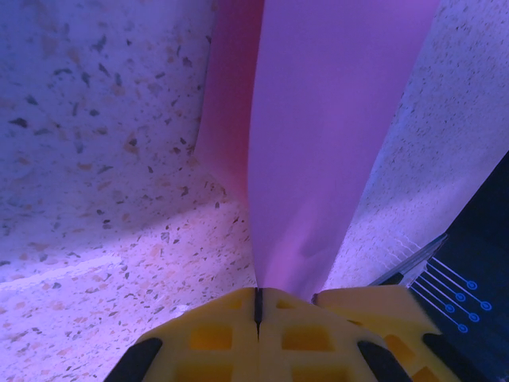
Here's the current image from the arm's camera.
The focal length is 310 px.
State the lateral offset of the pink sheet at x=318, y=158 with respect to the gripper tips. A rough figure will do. right: 0.02 meters
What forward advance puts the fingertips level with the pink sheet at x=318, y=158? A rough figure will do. 0.04 meters
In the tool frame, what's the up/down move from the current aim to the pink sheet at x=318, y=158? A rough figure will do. up: 0.03 meters
